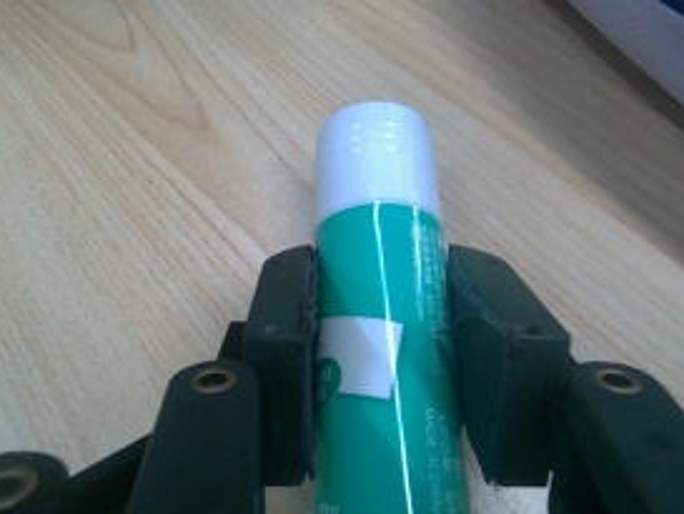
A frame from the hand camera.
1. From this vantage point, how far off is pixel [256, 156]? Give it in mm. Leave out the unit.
136
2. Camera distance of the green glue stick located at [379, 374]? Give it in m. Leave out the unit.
0.078
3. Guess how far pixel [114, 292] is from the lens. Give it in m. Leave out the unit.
0.117
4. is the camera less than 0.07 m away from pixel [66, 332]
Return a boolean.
False
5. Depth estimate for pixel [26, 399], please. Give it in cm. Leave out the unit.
10.5
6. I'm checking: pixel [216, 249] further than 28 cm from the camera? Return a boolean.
False
